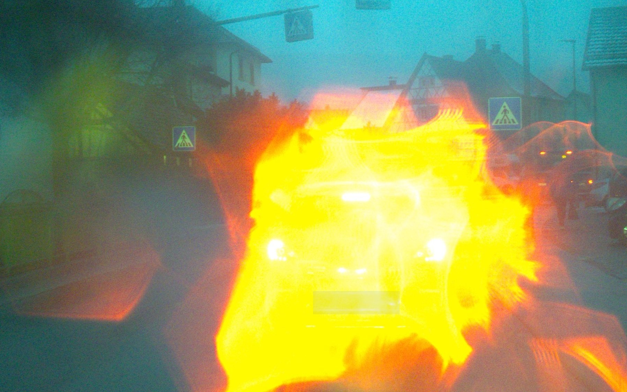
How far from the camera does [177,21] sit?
29777mm

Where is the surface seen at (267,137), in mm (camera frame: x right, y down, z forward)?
(-1435, -1779, 36669)

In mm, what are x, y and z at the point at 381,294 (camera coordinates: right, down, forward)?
(530, 767, 9345)

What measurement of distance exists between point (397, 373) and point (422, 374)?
7.7 inches

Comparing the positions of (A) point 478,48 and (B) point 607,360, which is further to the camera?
(A) point 478,48

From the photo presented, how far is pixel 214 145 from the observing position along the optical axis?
3654cm

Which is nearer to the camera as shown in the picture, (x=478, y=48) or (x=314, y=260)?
(x=314, y=260)

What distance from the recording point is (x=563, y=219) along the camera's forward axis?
26.9 metres

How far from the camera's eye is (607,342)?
1057 centimetres

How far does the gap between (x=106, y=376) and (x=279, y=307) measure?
1458 millimetres

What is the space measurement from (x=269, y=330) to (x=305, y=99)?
124 ft

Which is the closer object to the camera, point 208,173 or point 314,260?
point 314,260

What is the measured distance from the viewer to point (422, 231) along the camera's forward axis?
947 centimetres

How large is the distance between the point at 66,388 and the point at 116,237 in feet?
46.9

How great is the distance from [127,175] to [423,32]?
64.5ft

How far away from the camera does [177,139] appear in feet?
120

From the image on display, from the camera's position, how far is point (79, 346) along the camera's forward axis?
10.8m

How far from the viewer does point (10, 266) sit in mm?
16759

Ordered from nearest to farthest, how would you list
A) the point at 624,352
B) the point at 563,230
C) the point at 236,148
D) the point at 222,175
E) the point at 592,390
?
the point at 592,390 → the point at 624,352 → the point at 563,230 → the point at 236,148 → the point at 222,175

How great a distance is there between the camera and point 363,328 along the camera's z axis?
9327 millimetres

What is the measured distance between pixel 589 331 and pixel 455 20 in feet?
54.6

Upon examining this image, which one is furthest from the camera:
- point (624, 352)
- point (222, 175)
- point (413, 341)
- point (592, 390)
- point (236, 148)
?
point (222, 175)

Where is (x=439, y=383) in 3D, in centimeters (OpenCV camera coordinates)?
(97, 143, 911)
